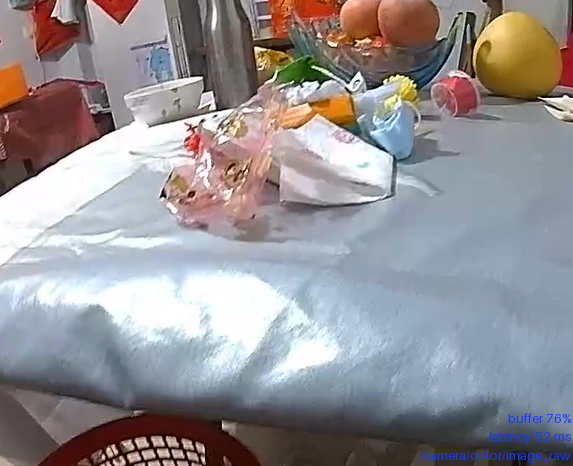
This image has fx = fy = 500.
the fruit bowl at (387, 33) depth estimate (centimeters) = 63.6
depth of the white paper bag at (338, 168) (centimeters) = 35.1
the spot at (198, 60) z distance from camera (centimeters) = 276.3
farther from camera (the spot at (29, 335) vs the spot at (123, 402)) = spot at (29, 335)
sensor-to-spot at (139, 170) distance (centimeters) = 49.9
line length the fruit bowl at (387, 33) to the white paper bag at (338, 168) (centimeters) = 37.7
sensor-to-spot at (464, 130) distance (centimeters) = 47.9
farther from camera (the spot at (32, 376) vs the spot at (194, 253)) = spot at (194, 253)
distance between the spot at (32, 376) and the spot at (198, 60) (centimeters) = 277.1
